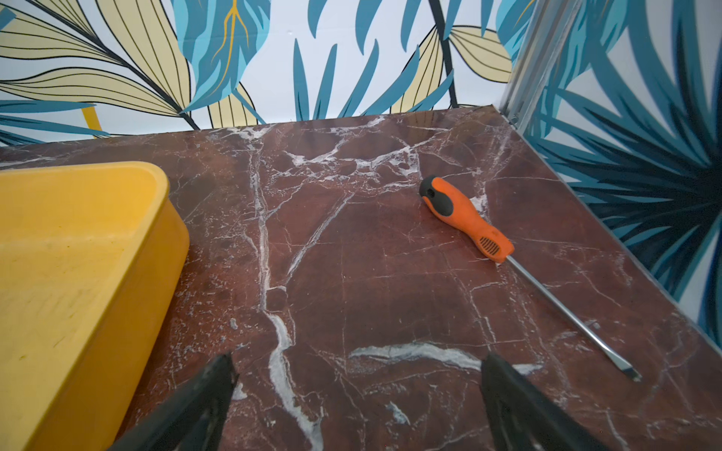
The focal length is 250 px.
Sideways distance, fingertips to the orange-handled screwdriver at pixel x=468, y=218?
10 cm right.
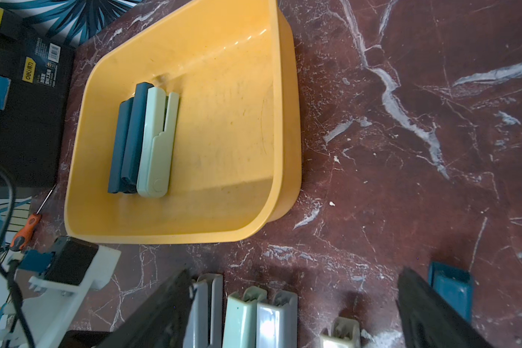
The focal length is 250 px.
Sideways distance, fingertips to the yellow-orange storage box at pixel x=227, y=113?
9 cm left.
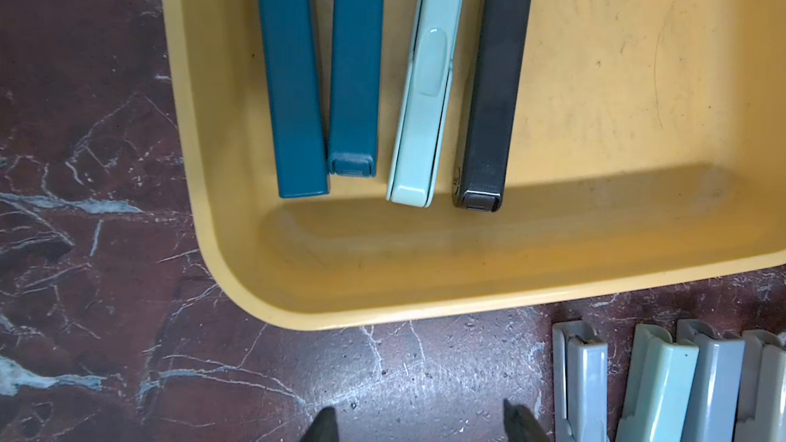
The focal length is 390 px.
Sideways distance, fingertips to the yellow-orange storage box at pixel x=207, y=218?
10 cm left.
